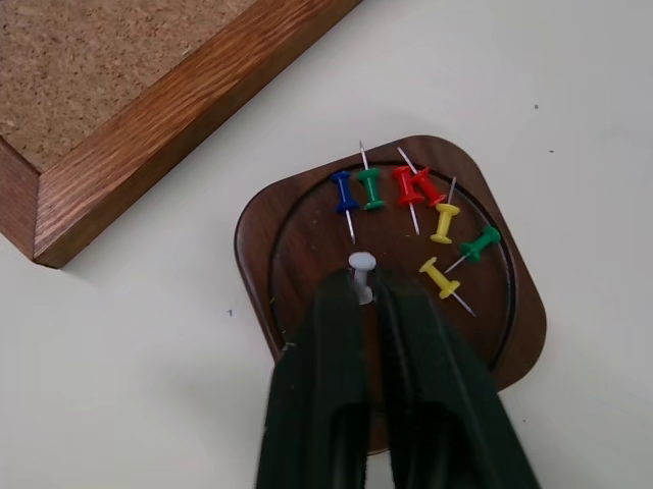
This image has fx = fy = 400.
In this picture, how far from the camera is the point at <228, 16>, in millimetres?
148 millimetres.
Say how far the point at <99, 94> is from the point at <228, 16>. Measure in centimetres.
5.5 centimetres.
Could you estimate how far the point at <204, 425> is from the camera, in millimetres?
128 millimetres.
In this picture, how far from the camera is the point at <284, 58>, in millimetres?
153 millimetres.
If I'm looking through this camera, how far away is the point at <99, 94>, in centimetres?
13.6 centimetres.
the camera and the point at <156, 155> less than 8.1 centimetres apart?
No.
